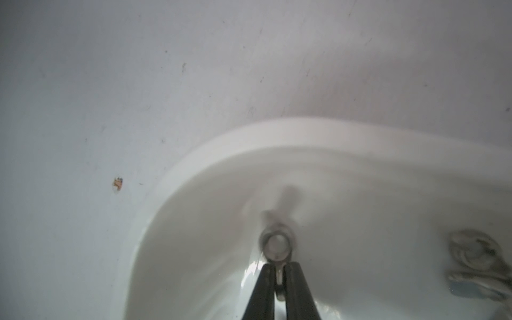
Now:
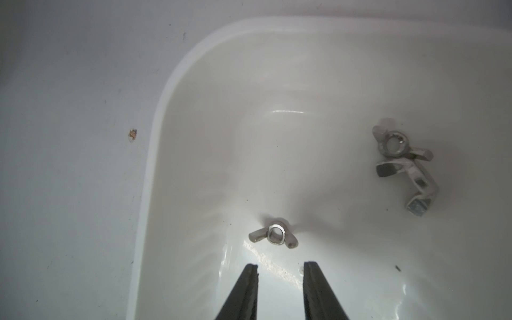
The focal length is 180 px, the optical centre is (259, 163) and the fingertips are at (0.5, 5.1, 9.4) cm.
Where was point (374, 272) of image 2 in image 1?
out of view
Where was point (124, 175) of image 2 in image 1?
[106, 232]
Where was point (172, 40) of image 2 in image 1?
[170, 72]
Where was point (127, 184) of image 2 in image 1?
[109, 245]
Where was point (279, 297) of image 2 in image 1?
out of view
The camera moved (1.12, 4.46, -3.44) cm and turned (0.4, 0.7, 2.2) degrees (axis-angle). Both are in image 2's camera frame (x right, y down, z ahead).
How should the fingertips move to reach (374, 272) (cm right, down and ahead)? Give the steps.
Same point in image 1: out of view, so can't triangulate
Depth by eye ≈ 12.0 cm
Right of the camera ≈ 7.7 cm
Down from the camera ≈ 6.8 cm
Offset = (right, down, depth) - fingertips = (7.7, 6.8, 12.0) - (0.5, 5.1, 9.4) = (7.2, 1.7, 2.6) cm
Would the fingertips close on that exact spot? no
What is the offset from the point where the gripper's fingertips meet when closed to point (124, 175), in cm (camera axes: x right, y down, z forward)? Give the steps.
Same point in image 1: (106, 232)
Lens distortion: small
With the camera's turn undone = (106, 232) rotated by (-0.4, -0.7, -2.2) degrees = (105, 240)
Disparity in y = 240 - 175 = 65 px
Pixels from centre = 240 - 163 = 77 px
Depth = (focal length · move down - pixels from centre · move ahead) / disparity = (180 · 4.46 - 77 · (-3.44)) / 65 = (802.8 - (-264.88)) / 65 = 1067.68 / 65 = 16.4 cm
Right of the camera ≈ -12.4 cm
Down from the camera ≈ 1.0 cm
Offset = (right, down, depth) - fingertips = (-12.4, 1.0, 16.4) - (0.5, 5.1, 9.4) = (-12.9, -4.1, 7.0) cm
Would the fingertips close on that exact spot? no
